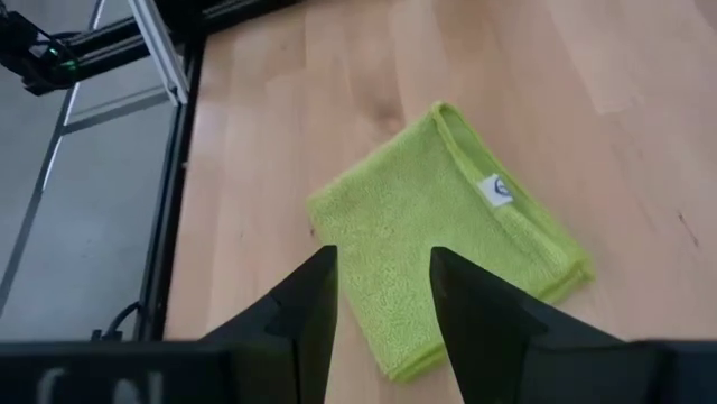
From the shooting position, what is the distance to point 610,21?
309 millimetres

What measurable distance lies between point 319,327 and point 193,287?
300 millimetres

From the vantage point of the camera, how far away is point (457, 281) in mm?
87

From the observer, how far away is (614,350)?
0.140 feet

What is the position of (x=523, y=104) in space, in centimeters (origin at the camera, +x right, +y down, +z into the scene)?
(13.9, -8.3, 30.4)

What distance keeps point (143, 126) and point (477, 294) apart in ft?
6.425

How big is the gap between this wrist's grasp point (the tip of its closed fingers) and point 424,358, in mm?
166

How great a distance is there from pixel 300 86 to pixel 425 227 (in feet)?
0.683

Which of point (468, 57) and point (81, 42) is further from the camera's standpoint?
point (81, 42)

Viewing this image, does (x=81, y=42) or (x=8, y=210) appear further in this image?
(x=8, y=210)

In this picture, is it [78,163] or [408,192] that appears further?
[78,163]

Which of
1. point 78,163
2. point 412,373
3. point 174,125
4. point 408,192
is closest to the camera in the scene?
point 412,373

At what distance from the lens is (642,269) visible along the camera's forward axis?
0.757ft

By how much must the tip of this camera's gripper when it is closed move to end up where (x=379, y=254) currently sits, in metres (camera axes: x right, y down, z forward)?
(0.006, 0.022, 0.181)

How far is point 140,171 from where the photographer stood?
1579 millimetres

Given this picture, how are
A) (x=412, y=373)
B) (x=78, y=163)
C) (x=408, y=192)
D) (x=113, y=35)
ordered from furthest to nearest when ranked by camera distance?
(x=78, y=163) > (x=113, y=35) > (x=408, y=192) > (x=412, y=373)

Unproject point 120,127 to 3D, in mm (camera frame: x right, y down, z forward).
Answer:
(-1161, -370, 1755)

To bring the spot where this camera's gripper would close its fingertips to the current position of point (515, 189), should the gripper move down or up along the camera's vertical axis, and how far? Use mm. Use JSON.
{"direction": "up", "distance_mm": 29}

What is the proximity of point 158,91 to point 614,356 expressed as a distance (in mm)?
2076

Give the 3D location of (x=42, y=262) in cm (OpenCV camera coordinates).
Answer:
(-135.9, 25.2, 154.2)

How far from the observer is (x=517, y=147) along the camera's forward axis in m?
0.291

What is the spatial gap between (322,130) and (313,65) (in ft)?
0.285

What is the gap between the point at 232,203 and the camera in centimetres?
35.7

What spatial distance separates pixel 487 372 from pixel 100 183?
197.1 centimetres

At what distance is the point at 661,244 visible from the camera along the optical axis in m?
0.233

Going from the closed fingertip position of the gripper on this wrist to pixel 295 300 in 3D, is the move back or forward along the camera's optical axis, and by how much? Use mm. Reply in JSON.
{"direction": "back", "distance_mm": 38}

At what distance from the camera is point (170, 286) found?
342 millimetres
